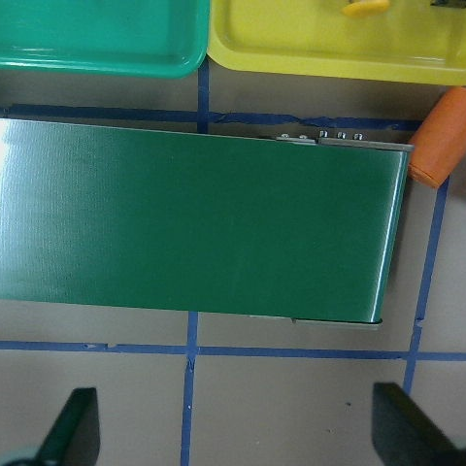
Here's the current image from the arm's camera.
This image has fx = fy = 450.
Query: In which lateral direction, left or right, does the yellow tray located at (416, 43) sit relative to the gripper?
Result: The answer is right.
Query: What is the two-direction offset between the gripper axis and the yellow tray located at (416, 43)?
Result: It's 18.2 centimeters to the right and 20.0 centimeters up.
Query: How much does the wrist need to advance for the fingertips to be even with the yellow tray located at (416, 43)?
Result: 26.8 centimeters ahead.
